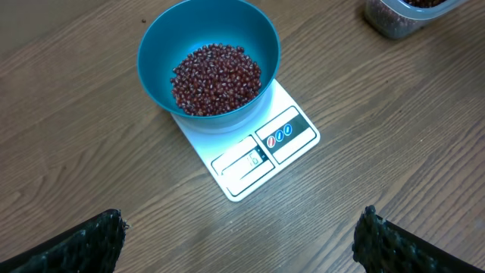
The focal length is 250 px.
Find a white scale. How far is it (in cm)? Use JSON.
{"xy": [246, 149], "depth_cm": 33.2}
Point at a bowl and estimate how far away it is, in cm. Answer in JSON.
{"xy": [201, 23], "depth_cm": 33.7}
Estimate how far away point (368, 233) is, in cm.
9.0
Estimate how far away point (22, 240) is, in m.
0.330
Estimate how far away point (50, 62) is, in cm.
42.2
